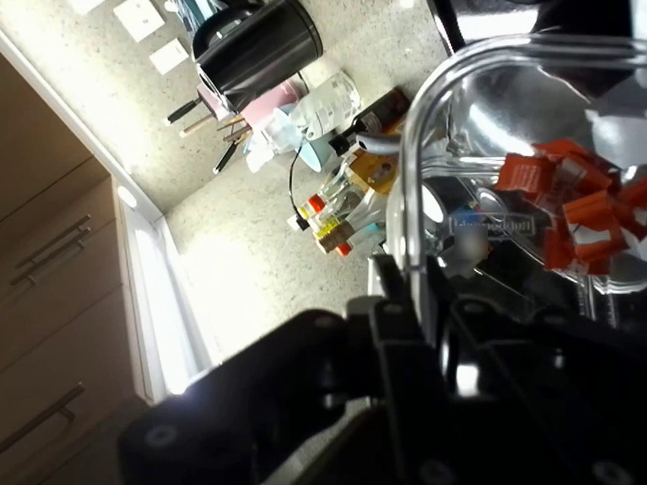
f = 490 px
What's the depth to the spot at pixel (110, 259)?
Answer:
around 987 millimeters
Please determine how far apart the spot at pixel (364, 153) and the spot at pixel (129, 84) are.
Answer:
around 1273 millimeters
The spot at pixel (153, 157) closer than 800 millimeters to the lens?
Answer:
no
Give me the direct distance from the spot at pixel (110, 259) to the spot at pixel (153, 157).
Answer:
around 998 millimeters
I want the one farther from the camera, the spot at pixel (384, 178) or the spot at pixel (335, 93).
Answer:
the spot at pixel (335, 93)
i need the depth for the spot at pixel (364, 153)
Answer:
around 867 millimeters
